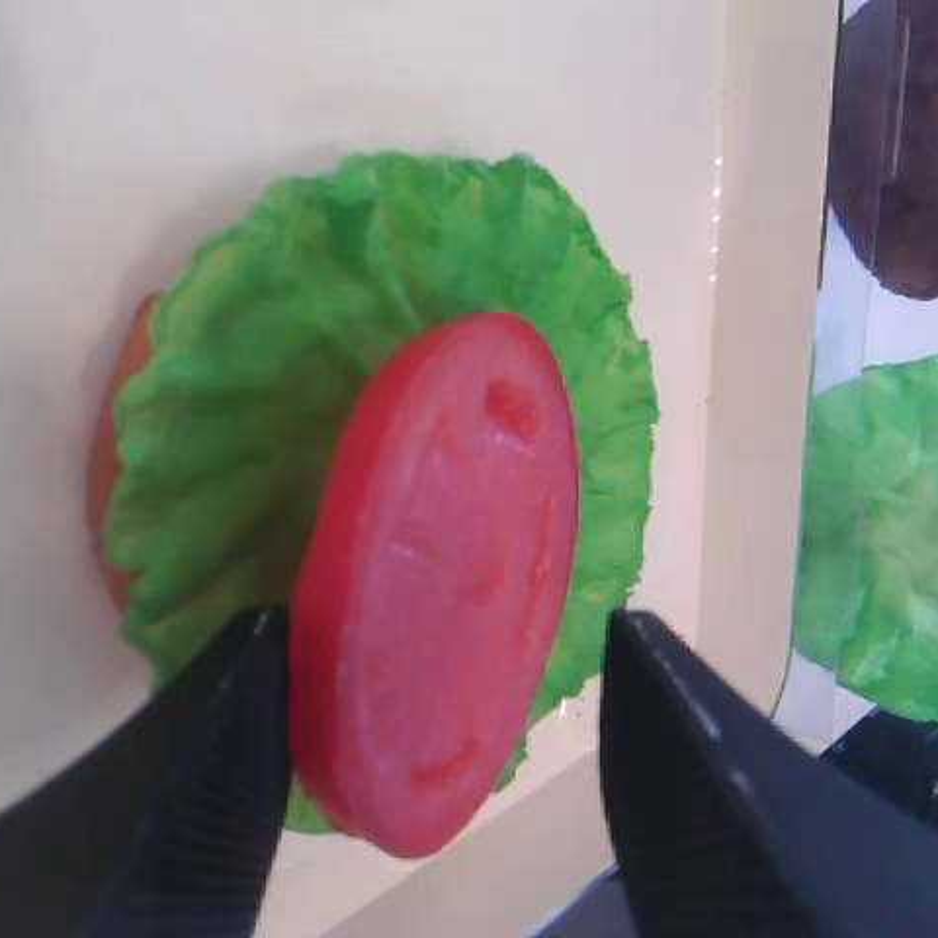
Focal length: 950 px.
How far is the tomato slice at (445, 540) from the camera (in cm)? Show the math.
True span ≈ 7.0 cm
Opposite edges: (361, 836), (509, 316)
Apparent span = √((509 − 361)² + (836 − 316)²) = 541 px
Distance = focal length × true span ÷ apparent span = 950 × 7.0 ÷ 541 = 12.3 cm
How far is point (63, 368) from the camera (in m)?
0.138
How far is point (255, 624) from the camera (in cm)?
10.9
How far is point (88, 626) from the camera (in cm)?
14.9
